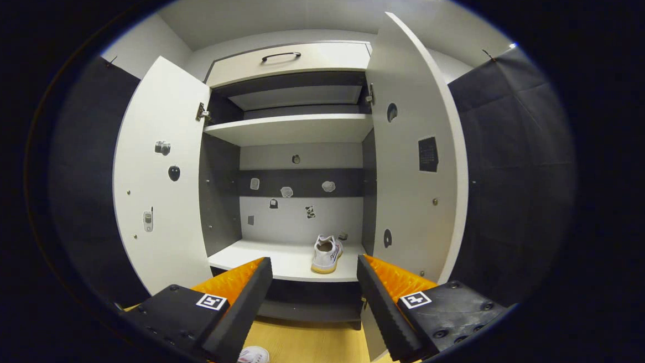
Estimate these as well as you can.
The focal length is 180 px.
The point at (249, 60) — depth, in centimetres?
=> In this image, the depth of the point at (249, 60) is roughly 38.8 cm.
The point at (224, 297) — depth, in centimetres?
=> In this image, the depth of the point at (224, 297) is roughly 7.1 cm.
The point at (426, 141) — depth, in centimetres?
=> In this image, the depth of the point at (426, 141) is roughly 17.5 cm.
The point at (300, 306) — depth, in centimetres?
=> In this image, the depth of the point at (300, 306) is roughly 44.6 cm.
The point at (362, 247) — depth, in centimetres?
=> In this image, the depth of the point at (362, 247) is roughly 60.5 cm.
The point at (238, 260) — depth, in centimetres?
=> In this image, the depth of the point at (238, 260) is roughly 44.7 cm.
